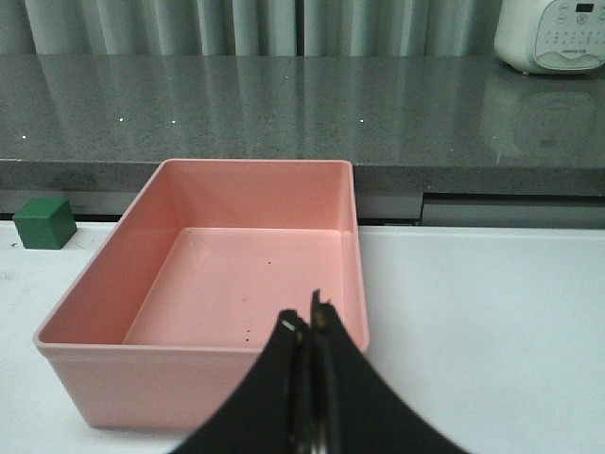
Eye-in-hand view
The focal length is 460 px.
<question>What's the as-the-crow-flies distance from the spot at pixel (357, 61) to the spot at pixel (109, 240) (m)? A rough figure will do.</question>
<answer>0.78 m</answer>
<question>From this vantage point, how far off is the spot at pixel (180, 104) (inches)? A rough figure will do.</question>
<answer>32 in</answer>
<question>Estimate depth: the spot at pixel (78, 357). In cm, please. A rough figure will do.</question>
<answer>33 cm</answer>
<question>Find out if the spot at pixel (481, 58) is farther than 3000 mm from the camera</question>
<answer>no</answer>
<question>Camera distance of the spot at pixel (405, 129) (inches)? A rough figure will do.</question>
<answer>28 in</answer>
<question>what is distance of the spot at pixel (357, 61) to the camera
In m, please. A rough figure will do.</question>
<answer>1.05 m</answer>
